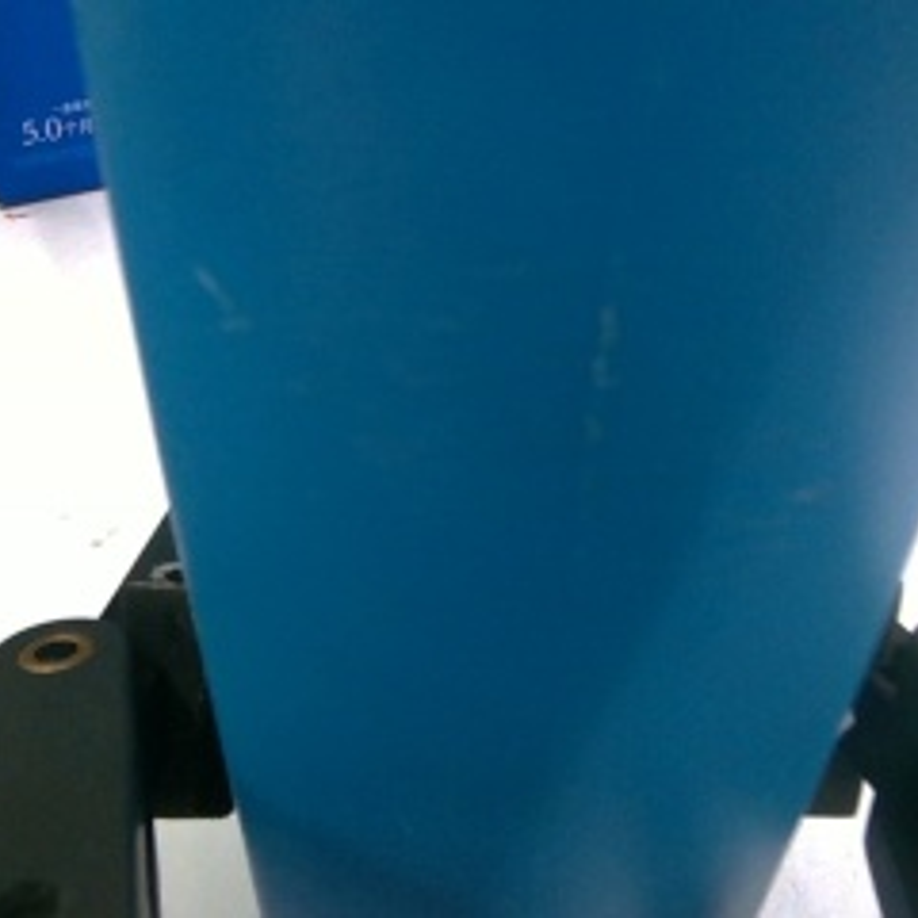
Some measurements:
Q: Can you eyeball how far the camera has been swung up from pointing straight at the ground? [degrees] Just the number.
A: 52
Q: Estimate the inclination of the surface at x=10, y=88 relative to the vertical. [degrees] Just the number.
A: 2
